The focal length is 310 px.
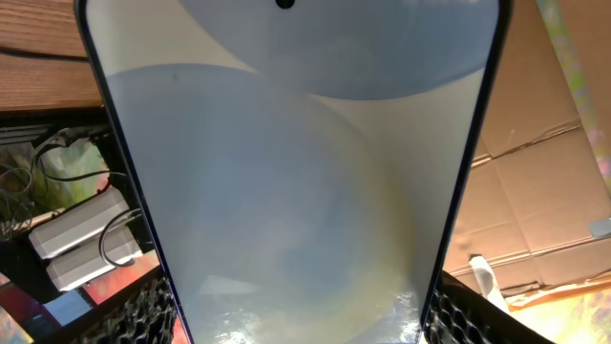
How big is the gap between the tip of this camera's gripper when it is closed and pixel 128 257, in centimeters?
47.0

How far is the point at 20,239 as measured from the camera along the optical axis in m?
0.488

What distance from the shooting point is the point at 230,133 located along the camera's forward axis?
0.067 meters

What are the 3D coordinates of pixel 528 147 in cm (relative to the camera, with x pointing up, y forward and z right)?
(6.6, 81.7, 59.0)

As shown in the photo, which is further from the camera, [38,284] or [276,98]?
[38,284]

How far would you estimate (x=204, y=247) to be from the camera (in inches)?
3.16

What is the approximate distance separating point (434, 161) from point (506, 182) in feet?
3.094

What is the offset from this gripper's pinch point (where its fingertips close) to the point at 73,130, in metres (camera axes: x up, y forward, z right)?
(0.091, 0.324, -0.318)

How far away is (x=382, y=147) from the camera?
68 millimetres

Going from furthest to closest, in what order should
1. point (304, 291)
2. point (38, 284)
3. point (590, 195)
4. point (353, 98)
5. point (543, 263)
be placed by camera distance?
1. point (543, 263)
2. point (590, 195)
3. point (38, 284)
4. point (304, 291)
5. point (353, 98)

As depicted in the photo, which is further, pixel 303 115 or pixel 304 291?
pixel 304 291

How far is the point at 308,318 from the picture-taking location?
0.301ft

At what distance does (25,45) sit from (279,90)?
311 mm

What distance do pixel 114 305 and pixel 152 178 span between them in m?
0.029

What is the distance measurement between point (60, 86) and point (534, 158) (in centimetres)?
100.3

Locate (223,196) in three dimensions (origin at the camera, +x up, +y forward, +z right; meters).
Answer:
(-0.006, 0.074, -0.020)

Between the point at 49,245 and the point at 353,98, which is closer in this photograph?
the point at 353,98

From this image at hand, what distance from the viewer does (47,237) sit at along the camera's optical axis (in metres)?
0.484

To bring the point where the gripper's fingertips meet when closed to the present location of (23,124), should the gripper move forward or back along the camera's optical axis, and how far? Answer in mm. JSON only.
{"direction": "forward", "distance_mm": 273}

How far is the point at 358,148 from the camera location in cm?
6.9

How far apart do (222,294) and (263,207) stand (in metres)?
0.032

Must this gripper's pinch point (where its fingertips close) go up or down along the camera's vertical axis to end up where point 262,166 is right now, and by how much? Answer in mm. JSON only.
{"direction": "up", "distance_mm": 35}

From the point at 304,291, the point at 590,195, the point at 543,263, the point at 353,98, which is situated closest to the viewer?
the point at 353,98

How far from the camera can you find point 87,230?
1.552 ft

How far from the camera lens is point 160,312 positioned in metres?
0.081

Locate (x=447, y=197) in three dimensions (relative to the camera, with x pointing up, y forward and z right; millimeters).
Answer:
(-6, 71, 32)
